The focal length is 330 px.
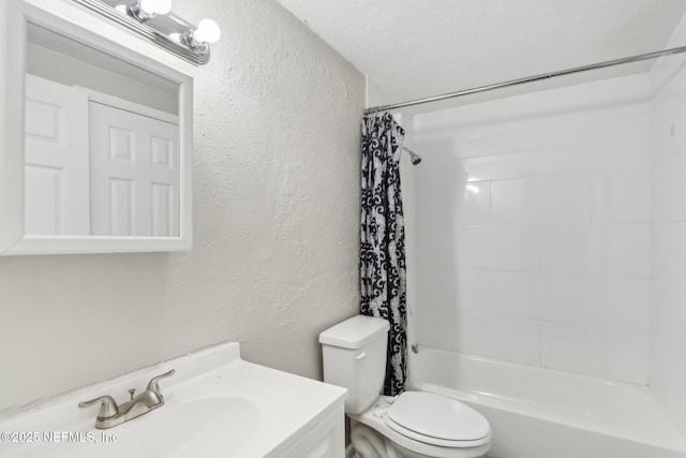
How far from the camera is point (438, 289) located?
251 centimetres

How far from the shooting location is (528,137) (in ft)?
7.28

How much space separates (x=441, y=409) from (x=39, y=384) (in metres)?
1.51

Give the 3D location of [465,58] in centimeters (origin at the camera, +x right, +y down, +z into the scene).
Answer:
(68, -94, 181)

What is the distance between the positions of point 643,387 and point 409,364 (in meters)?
1.31

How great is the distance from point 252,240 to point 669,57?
85.1 inches

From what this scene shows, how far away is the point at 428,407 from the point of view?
159 centimetres

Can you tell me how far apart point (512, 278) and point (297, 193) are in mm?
1648

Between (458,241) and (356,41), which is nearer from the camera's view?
(356,41)

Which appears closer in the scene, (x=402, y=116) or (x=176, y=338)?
(x=176, y=338)

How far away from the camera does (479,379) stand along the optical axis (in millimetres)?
2299

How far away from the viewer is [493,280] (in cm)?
232

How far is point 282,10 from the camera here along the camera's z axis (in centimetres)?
141

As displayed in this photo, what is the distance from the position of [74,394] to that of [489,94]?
2574 millimetres

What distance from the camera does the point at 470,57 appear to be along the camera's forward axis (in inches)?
70.7

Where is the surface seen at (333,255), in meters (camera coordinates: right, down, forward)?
(-0.05, 0.14, 1.74)

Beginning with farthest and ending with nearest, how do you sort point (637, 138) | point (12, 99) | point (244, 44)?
point (637, 138) > point (244, 44) > point (12, 99)

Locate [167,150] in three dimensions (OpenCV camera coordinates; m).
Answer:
(-0.51, -0.23, 0.95)

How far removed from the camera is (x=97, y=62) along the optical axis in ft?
2.63

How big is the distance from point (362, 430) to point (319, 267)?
87 cm

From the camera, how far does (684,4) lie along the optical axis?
1362 millimetres

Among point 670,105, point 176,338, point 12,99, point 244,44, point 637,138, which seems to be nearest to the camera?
point 12,99

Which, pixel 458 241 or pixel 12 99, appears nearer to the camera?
pixel 12 99
